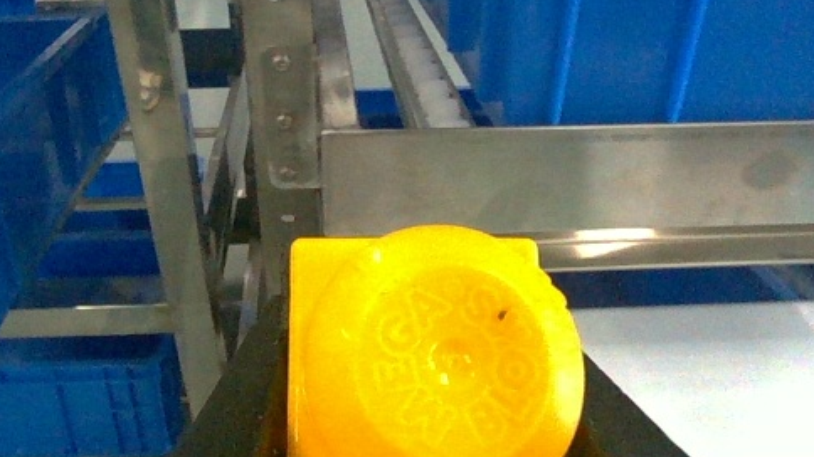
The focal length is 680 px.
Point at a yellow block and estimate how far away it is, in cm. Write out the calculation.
Position in the image: (438, 370)
Edge pixels: (290, 393), (582, 393)
Apparent span = 582 − 290 = 292 px
Actual span ≈ 3.0 cm
Distance = focal length × actual span / apparent span = 680 × 3.0 / 292 = 7.0 cm
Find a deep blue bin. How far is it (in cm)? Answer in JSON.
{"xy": [71, 399], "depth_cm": 86.6}
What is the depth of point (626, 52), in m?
0.362
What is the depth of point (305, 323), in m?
0.075
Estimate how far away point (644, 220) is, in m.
0.401
